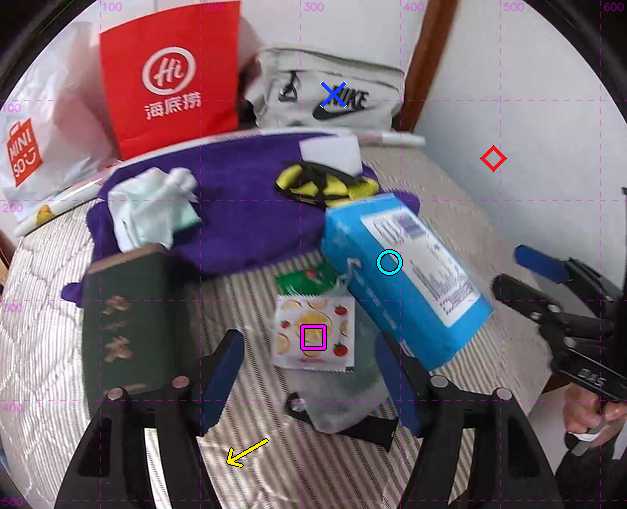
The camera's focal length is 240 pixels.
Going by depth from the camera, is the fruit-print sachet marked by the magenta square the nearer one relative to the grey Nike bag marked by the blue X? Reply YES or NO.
YES
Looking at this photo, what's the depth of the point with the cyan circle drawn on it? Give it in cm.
17.7 cm
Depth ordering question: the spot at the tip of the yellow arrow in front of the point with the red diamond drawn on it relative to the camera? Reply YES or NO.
YES
